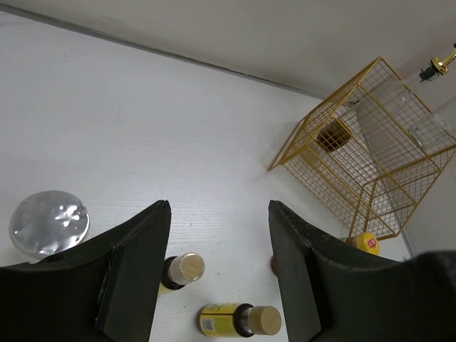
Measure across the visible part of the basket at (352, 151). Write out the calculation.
Actual size ≈ 30.9 cm
Edges: (317, 107), (424, 195)
Size in the image = √((424 - 317)² + (195 - 107)²) = 139 px
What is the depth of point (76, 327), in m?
0.063
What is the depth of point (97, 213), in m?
0.390
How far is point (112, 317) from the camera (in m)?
0.076
